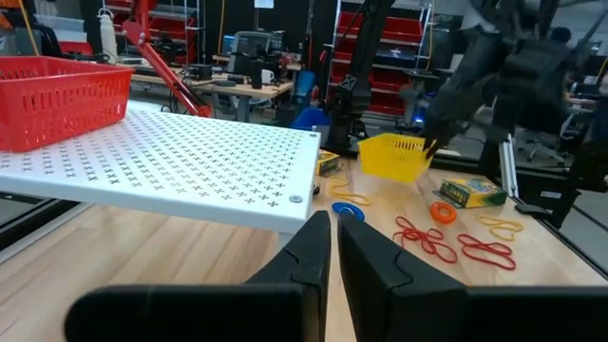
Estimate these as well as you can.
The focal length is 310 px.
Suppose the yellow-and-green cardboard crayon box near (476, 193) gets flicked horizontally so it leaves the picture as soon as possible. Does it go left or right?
Right
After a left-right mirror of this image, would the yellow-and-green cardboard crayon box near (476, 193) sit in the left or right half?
Left
